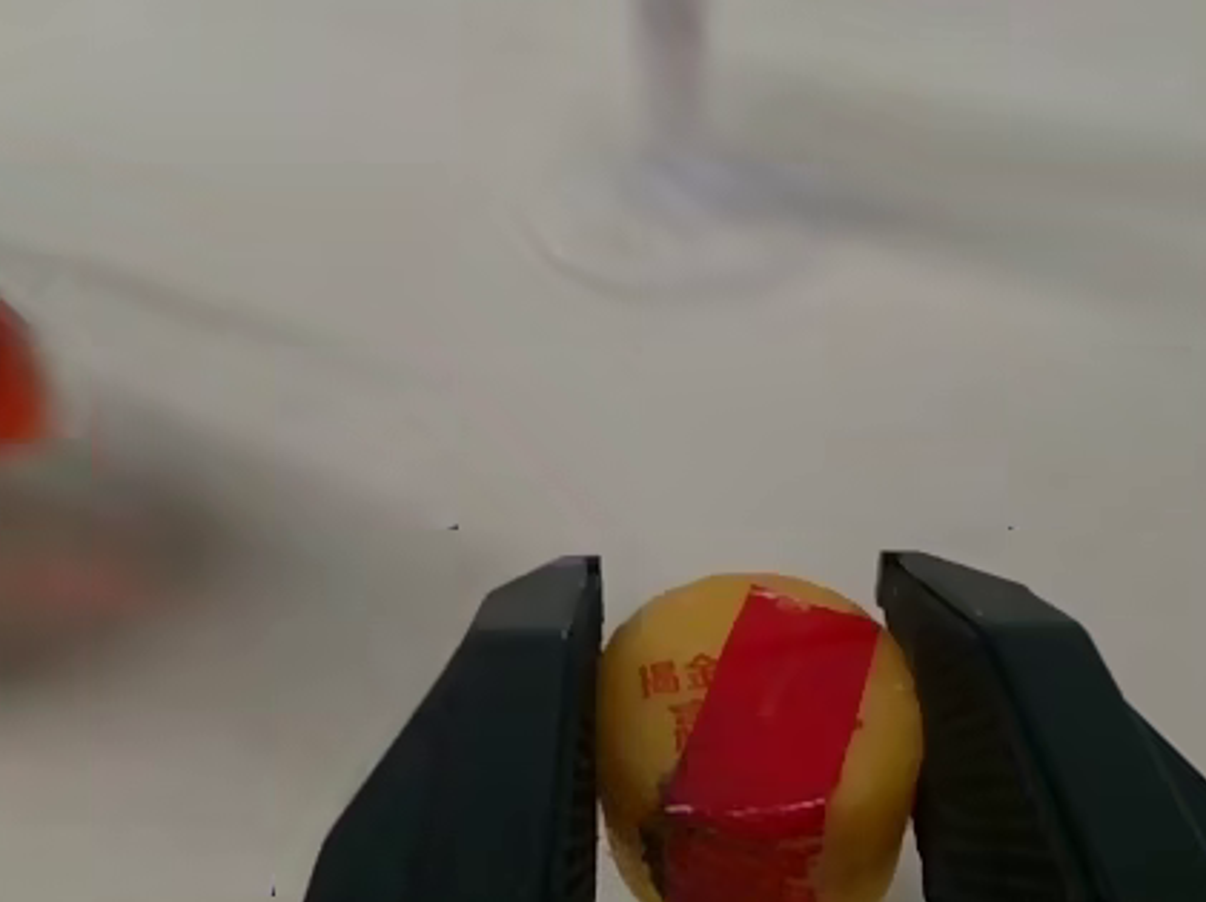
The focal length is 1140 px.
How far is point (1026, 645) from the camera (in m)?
0.075
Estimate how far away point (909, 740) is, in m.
0.081
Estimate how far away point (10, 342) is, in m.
0.177
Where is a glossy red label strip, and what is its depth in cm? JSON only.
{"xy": [760, 768], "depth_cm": 7.8}
